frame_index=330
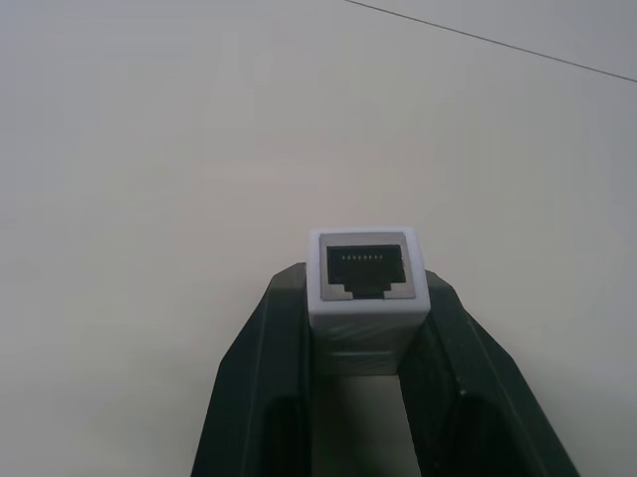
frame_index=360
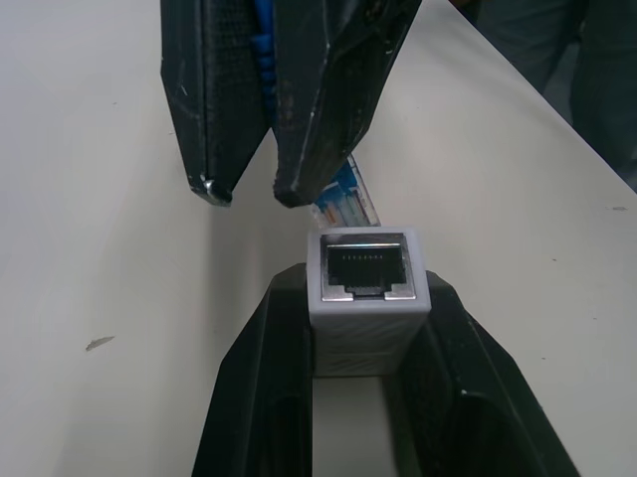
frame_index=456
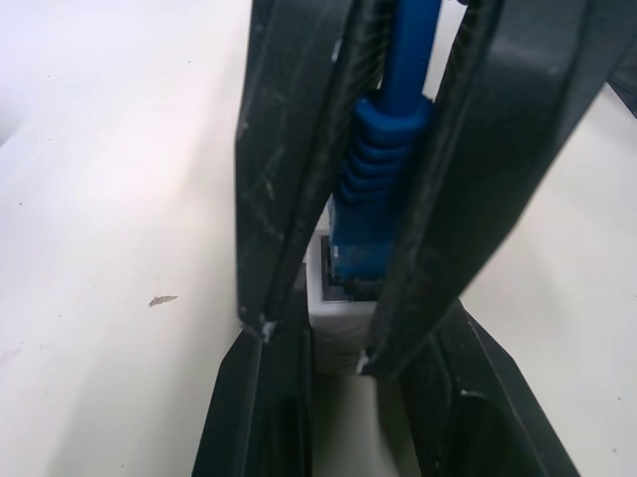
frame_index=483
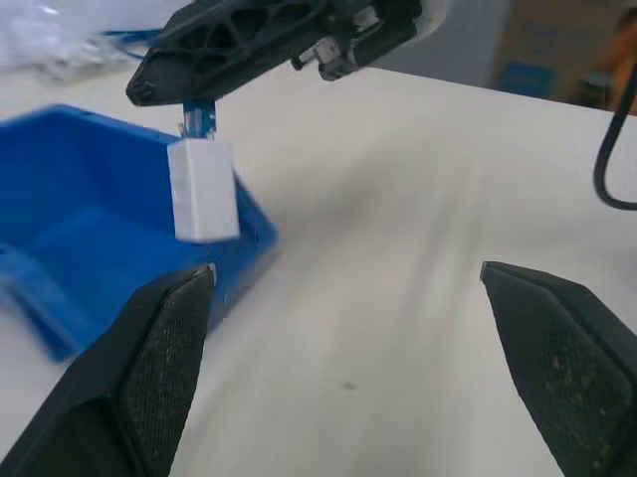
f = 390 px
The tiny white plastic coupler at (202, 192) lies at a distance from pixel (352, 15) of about 8cm.
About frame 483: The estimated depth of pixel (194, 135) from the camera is 14cm.
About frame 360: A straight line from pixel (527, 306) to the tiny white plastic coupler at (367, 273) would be 6cm long.
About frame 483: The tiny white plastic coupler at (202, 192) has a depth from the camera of 14cm.
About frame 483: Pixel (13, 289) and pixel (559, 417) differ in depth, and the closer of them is pixel (559, 417).
